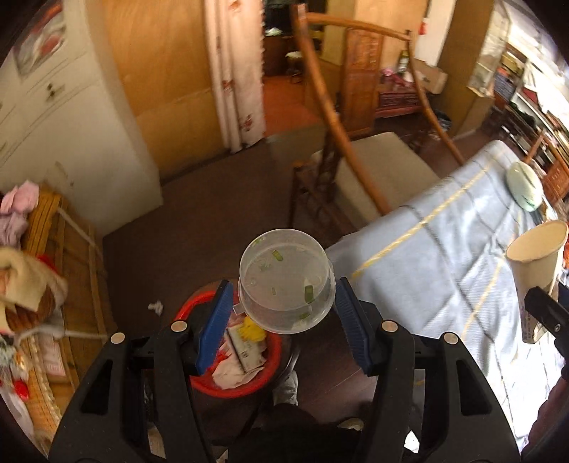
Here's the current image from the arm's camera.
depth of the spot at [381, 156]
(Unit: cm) Its depth is about 72.9 centimeters.
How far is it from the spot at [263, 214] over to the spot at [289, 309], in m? Around 1.108 meters, point to point.
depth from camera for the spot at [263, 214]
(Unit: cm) That's 120.3 centimeters.
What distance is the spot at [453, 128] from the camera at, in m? About 1.619 meters.
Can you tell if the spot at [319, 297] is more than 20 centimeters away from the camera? No
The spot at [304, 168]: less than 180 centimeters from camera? Yes
